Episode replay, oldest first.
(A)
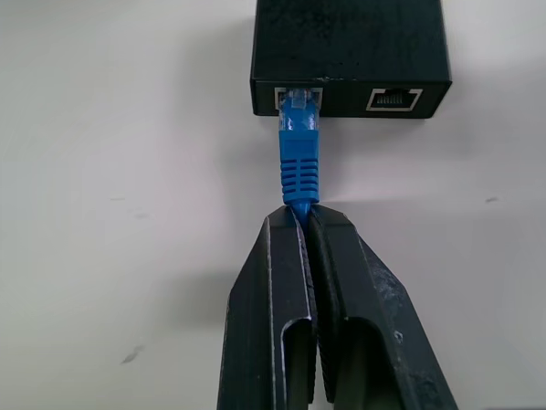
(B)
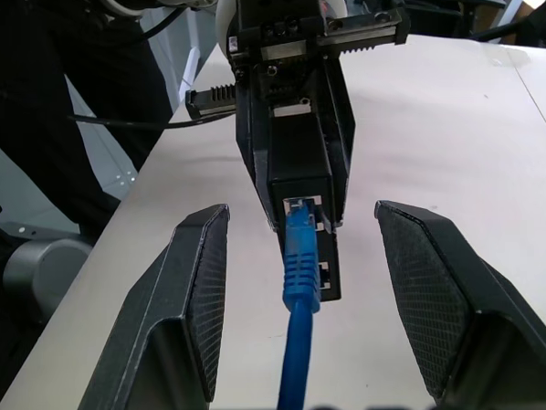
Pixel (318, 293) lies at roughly 8.3 cm from the camera.
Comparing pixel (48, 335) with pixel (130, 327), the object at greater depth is pixel (48, 335).
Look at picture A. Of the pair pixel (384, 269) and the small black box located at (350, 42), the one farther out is the small black box located at (350, 42).
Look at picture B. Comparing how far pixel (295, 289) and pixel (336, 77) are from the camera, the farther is pixel (336, 77).
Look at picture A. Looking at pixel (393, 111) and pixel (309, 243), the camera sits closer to pixel (309, 243).
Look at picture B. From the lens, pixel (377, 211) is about 11.4 cm away.
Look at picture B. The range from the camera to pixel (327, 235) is 12.6 cm.
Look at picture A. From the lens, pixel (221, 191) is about 11.2 cm away.
